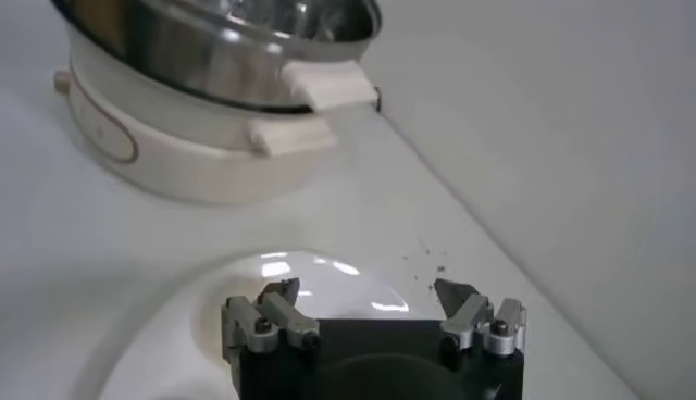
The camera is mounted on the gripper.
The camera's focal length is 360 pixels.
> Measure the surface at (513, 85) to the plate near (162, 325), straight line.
51.9 centimeters.
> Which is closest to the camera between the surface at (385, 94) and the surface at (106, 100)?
The surface at (106, 100).
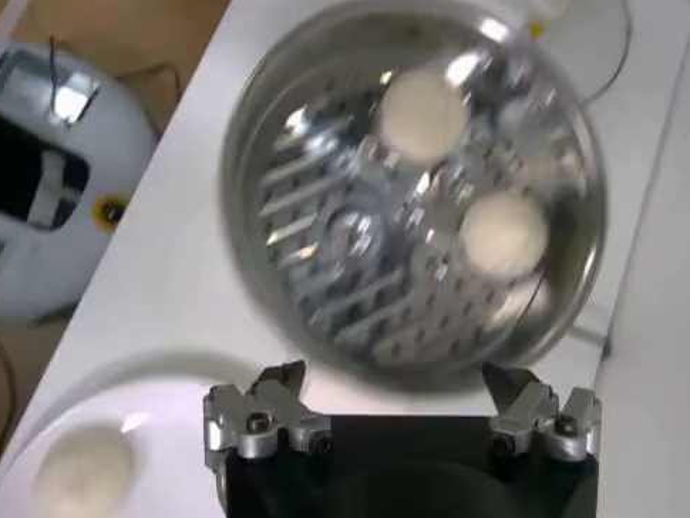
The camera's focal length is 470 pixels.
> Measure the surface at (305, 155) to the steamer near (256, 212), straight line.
6.4 centimeters.
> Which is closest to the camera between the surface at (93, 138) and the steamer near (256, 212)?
The steamer near (256, 212).
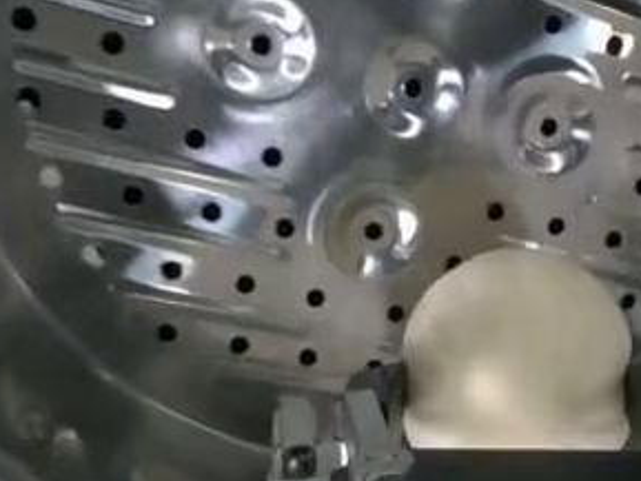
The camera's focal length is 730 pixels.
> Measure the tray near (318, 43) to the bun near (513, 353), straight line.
11.8 centimeters.
